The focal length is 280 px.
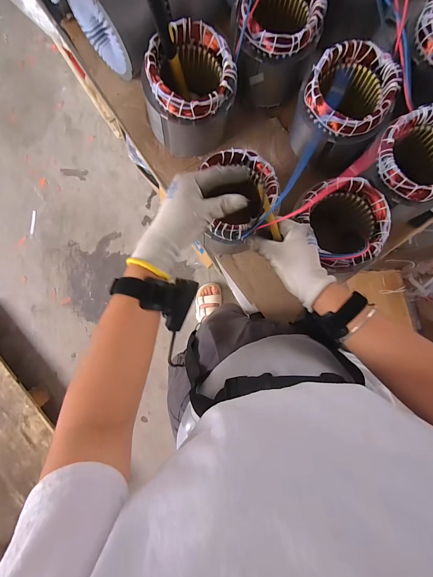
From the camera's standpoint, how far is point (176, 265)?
1.337m

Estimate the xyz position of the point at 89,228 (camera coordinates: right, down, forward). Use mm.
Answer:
(-619, -293, 1360)

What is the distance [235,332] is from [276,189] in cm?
23.5

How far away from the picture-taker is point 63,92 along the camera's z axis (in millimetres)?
1343

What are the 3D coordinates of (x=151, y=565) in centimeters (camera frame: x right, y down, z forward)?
(-3.7, 15.8, 15.9)

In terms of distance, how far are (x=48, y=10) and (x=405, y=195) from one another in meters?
0.792

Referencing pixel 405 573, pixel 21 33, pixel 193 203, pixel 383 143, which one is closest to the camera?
pixel 405 573

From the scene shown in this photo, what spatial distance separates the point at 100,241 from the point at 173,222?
46.43 inches

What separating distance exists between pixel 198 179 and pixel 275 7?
447 mm

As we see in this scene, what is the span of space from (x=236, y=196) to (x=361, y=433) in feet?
0.899

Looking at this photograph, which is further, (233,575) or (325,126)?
(325,126)

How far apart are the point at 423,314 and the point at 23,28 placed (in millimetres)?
2192

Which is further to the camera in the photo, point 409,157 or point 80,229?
point 80,229

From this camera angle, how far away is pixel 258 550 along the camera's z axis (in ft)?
0.498

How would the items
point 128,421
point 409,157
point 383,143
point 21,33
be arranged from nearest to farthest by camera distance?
point 128,421, point 383,143, point 409,157, point 21,33

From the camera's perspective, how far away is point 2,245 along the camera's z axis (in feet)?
4.412

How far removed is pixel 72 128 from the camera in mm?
1338

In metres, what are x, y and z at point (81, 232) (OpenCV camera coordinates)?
(-0.658, -0.270, 1.356)

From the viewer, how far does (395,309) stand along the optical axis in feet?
3.241

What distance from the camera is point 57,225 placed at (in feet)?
4.437

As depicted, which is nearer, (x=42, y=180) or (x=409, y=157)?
(x=409, y=157)

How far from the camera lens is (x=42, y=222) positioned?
1.346 meters

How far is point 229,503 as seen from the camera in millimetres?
172
